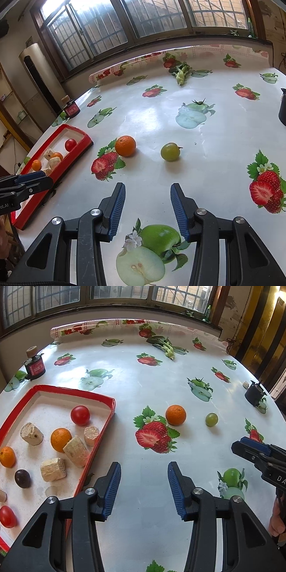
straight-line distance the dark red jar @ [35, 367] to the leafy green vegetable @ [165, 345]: 43cm.
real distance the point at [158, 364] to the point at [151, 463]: 29cm.
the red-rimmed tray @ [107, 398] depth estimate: 22cm.
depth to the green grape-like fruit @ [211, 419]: 24cm.
